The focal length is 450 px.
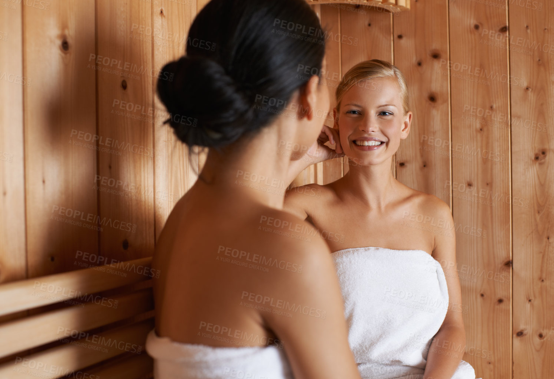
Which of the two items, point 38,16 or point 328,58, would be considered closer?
point 38,16

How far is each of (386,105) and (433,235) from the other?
42 cm

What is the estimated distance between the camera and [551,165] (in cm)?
150

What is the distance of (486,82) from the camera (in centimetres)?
156

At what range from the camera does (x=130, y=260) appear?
976 millimetres

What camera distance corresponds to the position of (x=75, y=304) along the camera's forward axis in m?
0.79

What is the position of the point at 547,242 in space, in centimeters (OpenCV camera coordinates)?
(91, 18, 151)

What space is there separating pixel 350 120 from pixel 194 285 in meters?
0.81

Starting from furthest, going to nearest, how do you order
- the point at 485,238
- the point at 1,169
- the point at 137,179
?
the point at 485,238 > the point at 137,179 > the point at 1,169

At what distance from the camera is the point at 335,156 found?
1424mm

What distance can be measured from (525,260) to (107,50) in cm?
144

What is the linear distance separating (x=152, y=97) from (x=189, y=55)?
1.06 feet

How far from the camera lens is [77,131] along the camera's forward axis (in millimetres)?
837

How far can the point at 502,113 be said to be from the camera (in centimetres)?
155

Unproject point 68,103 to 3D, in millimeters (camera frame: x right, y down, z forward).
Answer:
(-380, -158, 819)

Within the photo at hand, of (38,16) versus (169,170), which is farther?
(169,170)

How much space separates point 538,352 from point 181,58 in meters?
1.54

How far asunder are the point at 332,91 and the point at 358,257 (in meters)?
0.77

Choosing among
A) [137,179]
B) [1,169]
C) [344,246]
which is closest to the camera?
[1,169]

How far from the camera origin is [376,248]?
4.15 feet

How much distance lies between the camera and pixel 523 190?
5.02ft

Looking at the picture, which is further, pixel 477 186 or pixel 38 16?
pixel 477 186

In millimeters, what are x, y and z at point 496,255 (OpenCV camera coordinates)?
(764, 229, 1564)
